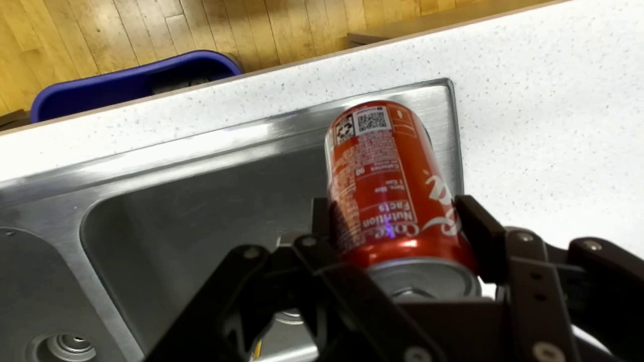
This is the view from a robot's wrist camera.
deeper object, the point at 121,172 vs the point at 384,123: The point at 121,172.
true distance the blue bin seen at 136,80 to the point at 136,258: 47.2 cm.
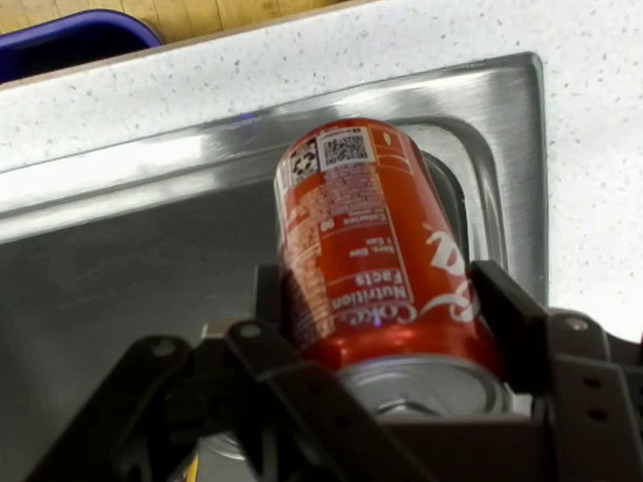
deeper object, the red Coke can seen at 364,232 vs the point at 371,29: The point at 371,29.
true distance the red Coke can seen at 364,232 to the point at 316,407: 6.2 cm.
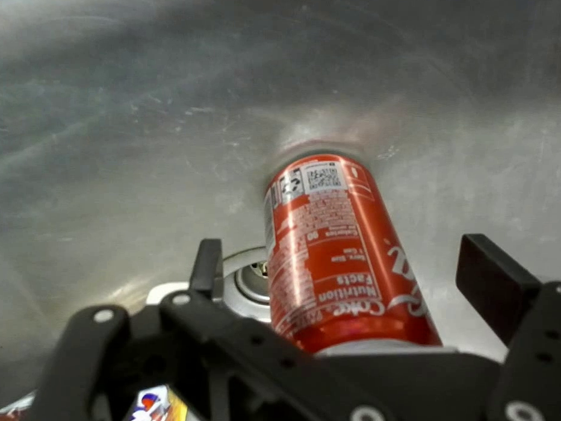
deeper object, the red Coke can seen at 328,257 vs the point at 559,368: The red Coke can seen at 328,257.
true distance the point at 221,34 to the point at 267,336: 11.0 cm.
